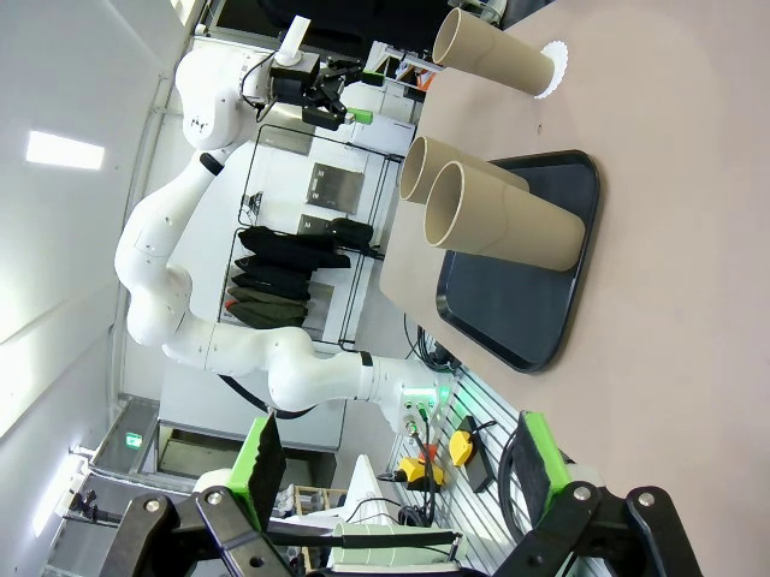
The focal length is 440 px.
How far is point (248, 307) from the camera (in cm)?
383.0
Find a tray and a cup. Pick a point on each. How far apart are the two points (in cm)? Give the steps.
Tray: pixel (511, 307), depth ≈ 55.0 cm
Cup: pixel (483, 215), depth ≈ 38.4 cm
Offset in the image plane ≈ 11.5 cm
Depth offset = 55.0 - 38.4 = 16.6 cm
Distance = √(offset in the image plane² + depth offset²) = √(11.5² + 16.6²) = 20.2 cm
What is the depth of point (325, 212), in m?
4.229
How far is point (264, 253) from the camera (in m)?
3.832
